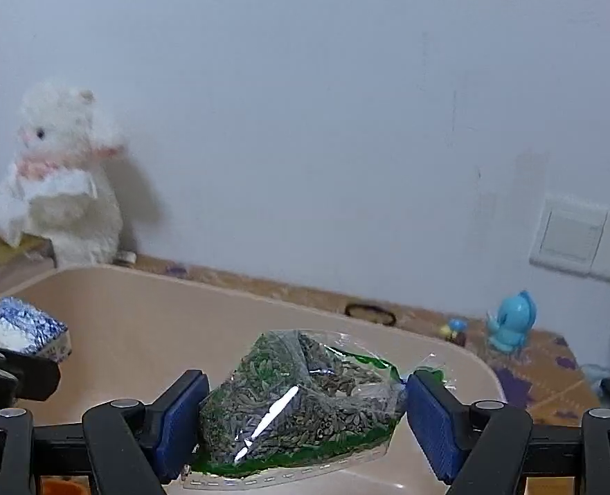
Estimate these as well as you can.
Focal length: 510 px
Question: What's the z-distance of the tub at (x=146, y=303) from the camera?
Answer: approx. 0.348 meters

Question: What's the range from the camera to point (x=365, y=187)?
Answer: approx. 0.612 meters

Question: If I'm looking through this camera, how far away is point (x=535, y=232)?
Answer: approx. 0.600 meters

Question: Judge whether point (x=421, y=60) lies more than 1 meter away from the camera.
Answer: no

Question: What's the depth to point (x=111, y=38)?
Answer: approx. 0.588 meters

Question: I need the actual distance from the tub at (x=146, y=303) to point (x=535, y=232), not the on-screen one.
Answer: approx. 0.474 meters

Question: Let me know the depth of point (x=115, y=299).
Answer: approx. 0.349 meters

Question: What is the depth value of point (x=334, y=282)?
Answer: approx. 0.656 meters

